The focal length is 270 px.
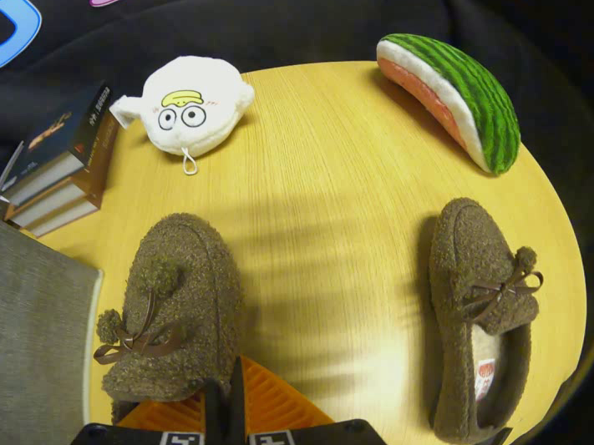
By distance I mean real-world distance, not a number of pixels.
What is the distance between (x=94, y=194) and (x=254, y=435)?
408mm

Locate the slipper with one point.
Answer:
[479, 315]

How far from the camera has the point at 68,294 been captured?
20.6 cm

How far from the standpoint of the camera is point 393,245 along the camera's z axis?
10.34 inches

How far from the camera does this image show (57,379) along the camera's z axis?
14.9 centimetres

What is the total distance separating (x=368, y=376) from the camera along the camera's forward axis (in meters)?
0.200

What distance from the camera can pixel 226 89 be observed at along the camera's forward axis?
1.025 feet

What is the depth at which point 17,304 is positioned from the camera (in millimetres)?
135

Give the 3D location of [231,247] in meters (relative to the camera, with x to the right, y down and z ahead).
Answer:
(-0.068, 0.030, 0.280)

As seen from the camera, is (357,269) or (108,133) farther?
(108,133)

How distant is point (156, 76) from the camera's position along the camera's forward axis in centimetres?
30.8

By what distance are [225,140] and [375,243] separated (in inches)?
10.20

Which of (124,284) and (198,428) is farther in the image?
(124,284)

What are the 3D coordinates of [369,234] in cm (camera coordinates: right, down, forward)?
(7.4, 1.2, 27.2)

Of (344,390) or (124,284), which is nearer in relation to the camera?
(344,390)

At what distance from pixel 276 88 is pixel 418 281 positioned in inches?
16.31

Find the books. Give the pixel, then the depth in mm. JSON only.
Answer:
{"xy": [59, 164], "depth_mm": 241}

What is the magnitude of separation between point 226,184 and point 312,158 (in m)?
0.114

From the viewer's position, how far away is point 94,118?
314 mm
